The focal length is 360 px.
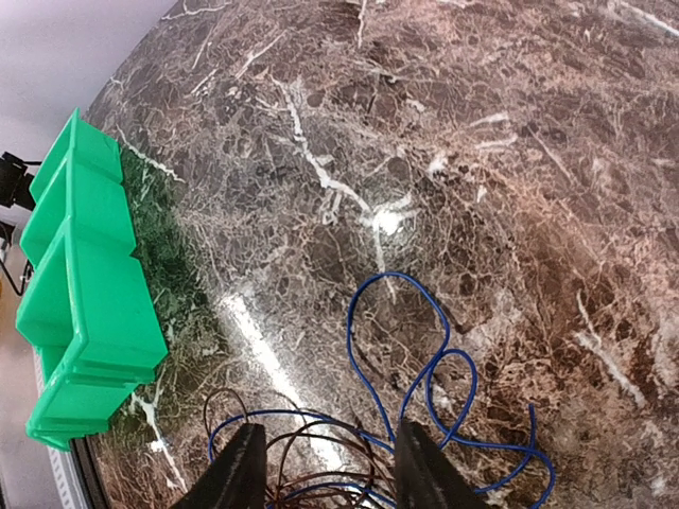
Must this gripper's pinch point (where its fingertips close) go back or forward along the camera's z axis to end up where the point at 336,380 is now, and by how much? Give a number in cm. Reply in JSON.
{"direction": "forward", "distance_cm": 8.6}

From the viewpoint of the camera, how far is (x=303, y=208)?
22.4 cm

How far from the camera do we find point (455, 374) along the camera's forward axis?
152 millimetres

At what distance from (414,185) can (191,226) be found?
0.178m

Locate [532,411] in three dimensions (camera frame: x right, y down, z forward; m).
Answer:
(0.087, 0.067, 0.130)

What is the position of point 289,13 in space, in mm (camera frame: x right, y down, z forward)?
(-42, -252, 320)

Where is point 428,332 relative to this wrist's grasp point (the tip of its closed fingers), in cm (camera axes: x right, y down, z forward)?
(4.6, -1.6, 7.1)

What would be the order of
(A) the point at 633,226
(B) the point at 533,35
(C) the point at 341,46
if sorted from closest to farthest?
(A) the point at 633,226 < (B) the point at 533,35 < (C) the point at 341,46

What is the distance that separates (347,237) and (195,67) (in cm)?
33.1

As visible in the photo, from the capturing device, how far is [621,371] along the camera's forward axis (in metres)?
0.115

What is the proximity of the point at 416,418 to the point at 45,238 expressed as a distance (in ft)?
1.385

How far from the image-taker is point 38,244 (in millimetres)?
333

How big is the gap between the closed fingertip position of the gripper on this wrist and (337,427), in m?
0.084

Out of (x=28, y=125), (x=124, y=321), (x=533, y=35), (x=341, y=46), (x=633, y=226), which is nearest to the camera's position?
(x=633, y=226)

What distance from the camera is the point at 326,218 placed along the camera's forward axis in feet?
0.700

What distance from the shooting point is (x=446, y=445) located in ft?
0.470

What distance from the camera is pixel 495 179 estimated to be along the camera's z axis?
0.170 metres

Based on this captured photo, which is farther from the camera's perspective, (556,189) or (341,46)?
(341,46)

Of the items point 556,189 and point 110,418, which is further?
point 110,418

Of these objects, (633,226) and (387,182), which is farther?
(387,182)

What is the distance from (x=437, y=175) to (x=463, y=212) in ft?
0.087

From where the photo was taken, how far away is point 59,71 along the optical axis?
0.562 m

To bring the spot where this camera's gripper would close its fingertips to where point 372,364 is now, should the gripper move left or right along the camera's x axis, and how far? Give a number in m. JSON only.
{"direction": "right", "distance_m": 0.021}

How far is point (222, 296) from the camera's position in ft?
0.772

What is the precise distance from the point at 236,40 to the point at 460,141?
304 millimetres

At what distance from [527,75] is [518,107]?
2.6cm

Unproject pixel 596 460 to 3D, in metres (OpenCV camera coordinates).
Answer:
(0.113, 0.087, 0.108)
